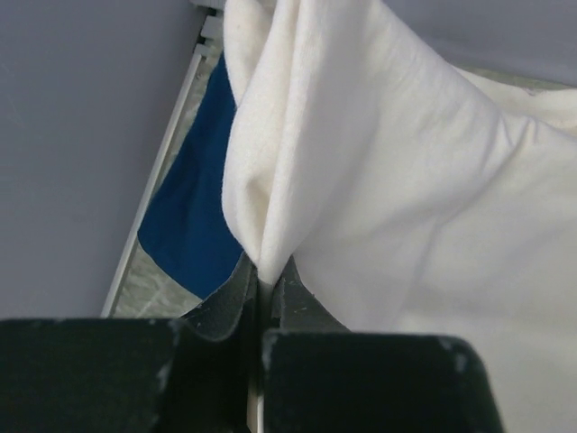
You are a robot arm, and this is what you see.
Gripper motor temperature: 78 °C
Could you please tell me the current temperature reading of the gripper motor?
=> 78 °C
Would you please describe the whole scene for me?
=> A dark gripper at the bottom of the picture is pinching a piece of cream-white fabric, which hangs in folds and fills much of the right side. Behind it, a dark blue piece of fabric lies on a mottled greyish surface. Plain grey panels can be seen at the left and along the top.
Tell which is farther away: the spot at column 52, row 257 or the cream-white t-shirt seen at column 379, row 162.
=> the spot at column 52, row 257
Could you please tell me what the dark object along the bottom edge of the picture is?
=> It is the robot's gripper, with its two dark fingers.
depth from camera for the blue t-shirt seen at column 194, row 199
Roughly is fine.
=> 0.30 m
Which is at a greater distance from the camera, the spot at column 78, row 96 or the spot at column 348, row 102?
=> the spot at column 78, row 96
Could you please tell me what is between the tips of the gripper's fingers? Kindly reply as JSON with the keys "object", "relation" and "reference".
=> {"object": "cream-white fabric", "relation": "between", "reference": "gripper fingertips"}
